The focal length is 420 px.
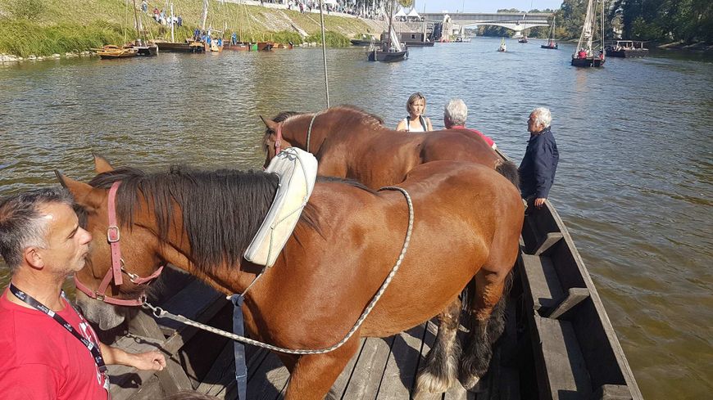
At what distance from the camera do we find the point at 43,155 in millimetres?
9703

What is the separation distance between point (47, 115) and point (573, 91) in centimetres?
2368

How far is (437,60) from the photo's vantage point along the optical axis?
45625 millimetres

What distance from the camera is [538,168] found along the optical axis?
454cm

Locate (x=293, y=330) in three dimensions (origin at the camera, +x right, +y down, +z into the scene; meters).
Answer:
(-0.28, 0.59, 1.90)

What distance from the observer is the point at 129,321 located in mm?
2525

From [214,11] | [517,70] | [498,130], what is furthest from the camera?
[214,11]

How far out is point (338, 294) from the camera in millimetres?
1931

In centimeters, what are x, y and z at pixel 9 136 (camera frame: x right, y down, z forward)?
(-914, -168, 1107)

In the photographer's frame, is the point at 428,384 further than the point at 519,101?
No

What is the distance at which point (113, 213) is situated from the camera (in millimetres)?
1679

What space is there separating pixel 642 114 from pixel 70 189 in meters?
19.5

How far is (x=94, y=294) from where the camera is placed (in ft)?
5.86

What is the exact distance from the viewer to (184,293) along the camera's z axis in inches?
124

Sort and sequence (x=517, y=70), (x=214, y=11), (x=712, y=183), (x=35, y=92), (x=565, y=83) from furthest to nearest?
(x=214, y=11) > (x=517, y=70) > (x=565, y=83) > (x=35, y=92) > (x=712, y=183)

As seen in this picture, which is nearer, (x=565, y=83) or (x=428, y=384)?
(x=428, y=384)

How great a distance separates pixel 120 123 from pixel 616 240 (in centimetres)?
1330

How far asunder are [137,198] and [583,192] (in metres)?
9.06

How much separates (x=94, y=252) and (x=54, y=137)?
11.8m

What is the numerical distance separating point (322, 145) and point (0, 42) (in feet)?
104

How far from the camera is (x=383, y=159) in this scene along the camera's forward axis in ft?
13.4

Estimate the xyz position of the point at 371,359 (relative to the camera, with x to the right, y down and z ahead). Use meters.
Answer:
(0.11, 1.19, 3.12)

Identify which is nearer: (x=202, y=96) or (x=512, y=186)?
(x=512, y=186)
